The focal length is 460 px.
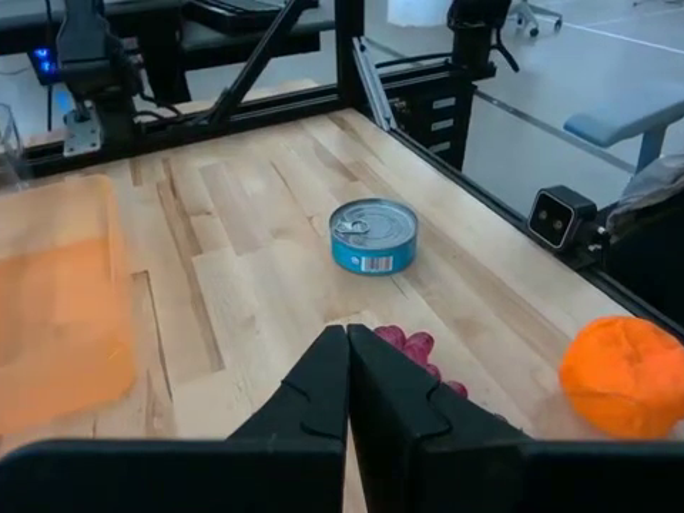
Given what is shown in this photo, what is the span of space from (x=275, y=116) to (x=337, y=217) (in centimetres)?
33.6

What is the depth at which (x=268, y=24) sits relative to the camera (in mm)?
954

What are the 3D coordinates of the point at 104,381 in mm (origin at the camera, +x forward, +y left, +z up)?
(317, 171, -90)

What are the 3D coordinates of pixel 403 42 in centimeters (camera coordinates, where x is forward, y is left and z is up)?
(399.7, -51.9, 183.0)

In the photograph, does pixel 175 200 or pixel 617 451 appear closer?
pixel 617 451

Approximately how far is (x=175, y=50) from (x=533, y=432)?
3.054 ft

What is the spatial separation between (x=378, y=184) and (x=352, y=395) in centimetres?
49.5

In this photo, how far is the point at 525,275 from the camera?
1.413 ft

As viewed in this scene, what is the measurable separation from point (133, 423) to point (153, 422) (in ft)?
0.047

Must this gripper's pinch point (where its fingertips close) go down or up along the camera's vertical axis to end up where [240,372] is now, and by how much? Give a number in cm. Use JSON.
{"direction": "down", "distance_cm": 6.9}

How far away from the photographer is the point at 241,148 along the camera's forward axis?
65.8 centimetres

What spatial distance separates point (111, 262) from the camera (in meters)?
0.370

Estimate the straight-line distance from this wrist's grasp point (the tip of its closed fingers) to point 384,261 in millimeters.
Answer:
316

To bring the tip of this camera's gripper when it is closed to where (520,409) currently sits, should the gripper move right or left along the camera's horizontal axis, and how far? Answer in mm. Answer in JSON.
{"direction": "right", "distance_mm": 120}

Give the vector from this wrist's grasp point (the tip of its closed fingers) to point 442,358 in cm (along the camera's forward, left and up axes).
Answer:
(24.9, -7.5, -5.8)

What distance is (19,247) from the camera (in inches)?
18.39

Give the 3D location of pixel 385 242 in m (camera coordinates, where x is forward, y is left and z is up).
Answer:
(0.422, -0.038, 0.012)

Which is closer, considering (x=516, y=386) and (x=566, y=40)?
(x=516, y=386)

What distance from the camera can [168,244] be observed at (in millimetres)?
483

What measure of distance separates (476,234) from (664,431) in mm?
237

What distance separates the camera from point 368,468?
84 mm

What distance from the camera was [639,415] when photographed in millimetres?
282

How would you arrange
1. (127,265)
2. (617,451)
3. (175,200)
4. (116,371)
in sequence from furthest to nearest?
(175,200) → (127,265) → (116,371) → (617,451)

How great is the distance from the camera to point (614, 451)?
37 millimetres

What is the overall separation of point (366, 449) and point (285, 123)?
694 mm

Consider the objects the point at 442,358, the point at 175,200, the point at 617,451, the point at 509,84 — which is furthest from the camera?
the point at 509,84

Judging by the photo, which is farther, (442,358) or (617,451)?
(442,358)
